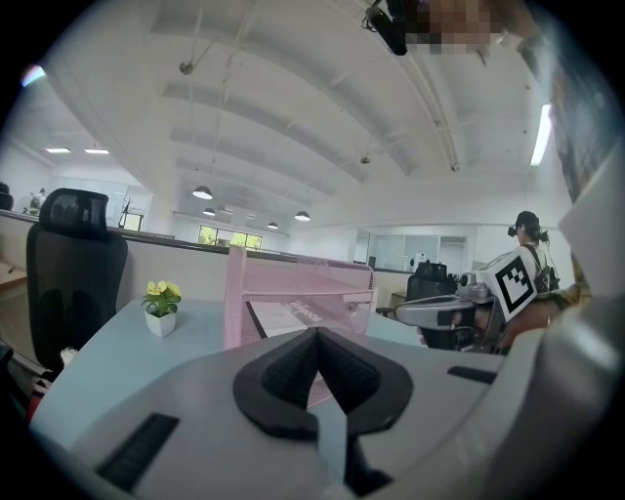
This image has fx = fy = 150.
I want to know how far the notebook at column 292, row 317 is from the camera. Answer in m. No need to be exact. 0.28 m
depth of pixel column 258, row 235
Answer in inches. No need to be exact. 215 in
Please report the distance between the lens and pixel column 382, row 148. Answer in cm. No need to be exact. 253 cm
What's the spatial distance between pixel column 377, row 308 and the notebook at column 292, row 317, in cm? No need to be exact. 146 cm
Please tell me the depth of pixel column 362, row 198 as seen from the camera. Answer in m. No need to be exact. 4.02 m
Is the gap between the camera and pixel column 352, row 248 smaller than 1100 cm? yes
